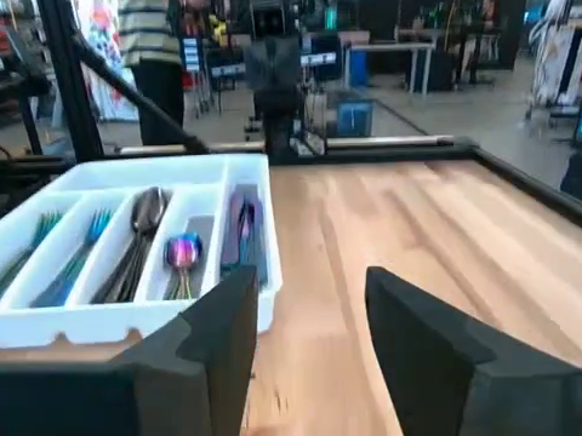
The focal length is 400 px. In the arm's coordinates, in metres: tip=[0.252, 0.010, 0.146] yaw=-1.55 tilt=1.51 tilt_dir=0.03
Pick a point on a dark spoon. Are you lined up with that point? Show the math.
Dark spoon: pixel (141, 223)
Spot straight below the gripper: below the picture
Gap right in the picture ≈ -0.182 m
Gap up in the picture ≈ 0.343 m
Picture right, in the arm's axes = (cos(yaw), sin(yaw)) = (cos(-1.55), sin(-1.55)) = (0.021, -1.000)
Picture up, in the arm's axes = (-sin(yaw), cos(yaw)) = (1.000, 0.021)
Move = gap right * picture right + gap up * picture up = -0.182 * (0.021, -1.000) + 0.343 * (1.000, 0.021) = (0.339, 0.189) m
Goal = tip + move = (0.252, 0.010) + (0.339, 0.189) = (0.591, 0.199) m
Distance to move = sqrt(0.339^2 + 0.189^2) = 0.388 m
Lined up (within 0.02 m)? 0.388 >= 0.02, so no
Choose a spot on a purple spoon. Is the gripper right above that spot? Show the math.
Purple spoon: pixel (182, 251)
Spot straight below the gripper: below the picture
Gap right in the picture ≈ -0.114 m
Gap up in the picture ≈ 0.266 m
Picture right, in the arm's axes = (cos(yaw), sin(yaw)) = (cos(-1.55), sin(-1.55)) = (0.021, -1.000)
Picture up, in the arm's axes = (-sin(yaw), cos(yaw)) = (1.000, 0.021)
Move = gap right * picture right + gap up * picture up = -0.114 * (0.021, -1.000) + 0.266 * (1.000, 0.021) = (0.264, 0.120) m
Goal = tip + move = (0.252, 0.010) + (0.264, 0.120) = (0.516, 0.130) m
Distance to move = sqrt(0.264^2 + 0.120^2) = 0.290 m
Lined up (within 0.02 m)? 0.290 >= 0.02, so no
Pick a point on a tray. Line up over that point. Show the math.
Tray: pixel (73, 321)
Spot straight below the gripper: below the picture
Gap right in the picture ≈ -0.175 m
Gap up in the picture ≈ 0.153 m
Picture right, in the arm's axes = (cos(yaw), sin(yaw)) = (cos(-1.55), sin(-1.55)) = (0.021, -1.000)
Picture up, in the arm's axes = (-sin(yaw), cos(yaw)) = (1.000, 0.021)
Move = gap right * picture right + gap up * picture up = -0.175 * (0.021, -1.000) + 0.153 * (1.000, 0.021) = (0.149, 0.178) m
Goal = tip + move = (0.252, 0.010) + (0.149, 0.178) = (0.401, 0.188) m
Distance to move = sqrt(0.149^2 + 0.178^2) = 0.232 m
Lined up before the move (within 0.02 m)? 0.232 >= 0.02, so no
